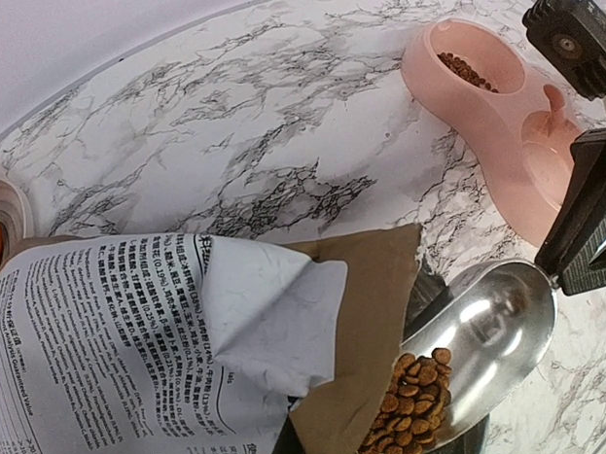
z offset the pink bowl near (510, 157) from the pet food near (412, 411):
154 millimeters.
z offset pixel (563, 185) from pixel (405, 378):
175 millimeters.
z offset pixel (308, 42) from pixel (347, 181):
64 millimeters.
z offset pixel (197, 107) from pixel (584, 202):
217 millimeters.
pixel (238, 58) depth estimate:
354 millimeters.
distance the pet food near (412, 411) to the pink bowl near (510, 157):
258 millimeters.
straight-line distance pixel (584, 202) to pixel (405, 378):
115 millimeters.
